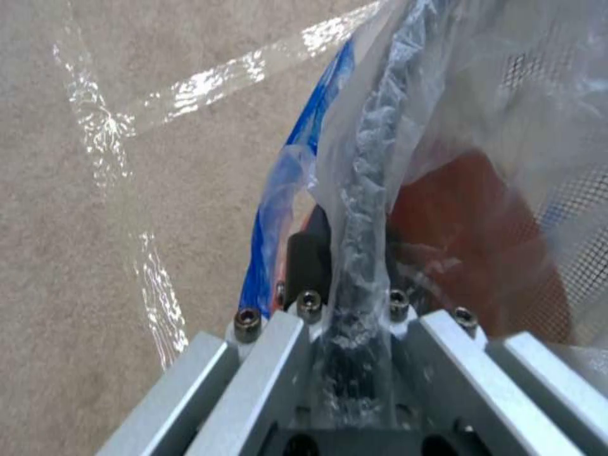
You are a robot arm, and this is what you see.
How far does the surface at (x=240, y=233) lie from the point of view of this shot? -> About 39.6 cm
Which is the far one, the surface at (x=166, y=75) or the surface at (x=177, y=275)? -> The surface at (x=166, y=75)
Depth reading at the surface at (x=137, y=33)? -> About 44.2 cm
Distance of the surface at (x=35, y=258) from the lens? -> About 33.4 cm
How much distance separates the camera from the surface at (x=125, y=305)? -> About 34.2 cm
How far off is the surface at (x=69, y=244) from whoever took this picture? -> About 34.5 cm
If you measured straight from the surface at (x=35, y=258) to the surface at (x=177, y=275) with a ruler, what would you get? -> About 14.7 cm
